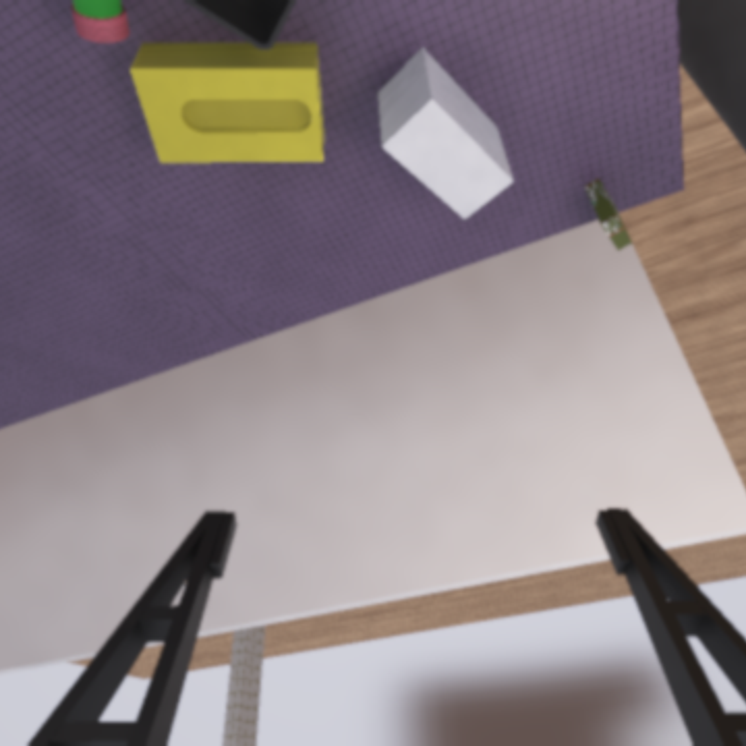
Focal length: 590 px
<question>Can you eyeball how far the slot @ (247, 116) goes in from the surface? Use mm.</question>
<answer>7 mm</answer>
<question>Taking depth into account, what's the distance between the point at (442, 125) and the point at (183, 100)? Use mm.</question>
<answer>173 mm</answer>
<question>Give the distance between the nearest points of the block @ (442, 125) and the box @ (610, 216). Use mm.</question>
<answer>101 mm</answer>
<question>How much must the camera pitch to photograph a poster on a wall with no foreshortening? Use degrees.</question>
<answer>38 degrees</answer>
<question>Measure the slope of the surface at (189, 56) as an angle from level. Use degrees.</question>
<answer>90 degrees</answer>
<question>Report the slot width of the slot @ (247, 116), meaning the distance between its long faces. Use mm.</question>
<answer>24 mm</answer>
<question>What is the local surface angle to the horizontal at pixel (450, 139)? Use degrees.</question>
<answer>1 degree</answer>
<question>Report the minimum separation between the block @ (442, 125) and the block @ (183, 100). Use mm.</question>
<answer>42 mm</answer>
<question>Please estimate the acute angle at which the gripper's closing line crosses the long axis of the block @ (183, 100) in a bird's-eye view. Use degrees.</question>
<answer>0 degrees</answer>
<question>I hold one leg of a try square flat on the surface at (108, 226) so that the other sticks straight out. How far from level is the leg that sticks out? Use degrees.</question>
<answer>90 degrees</answer>
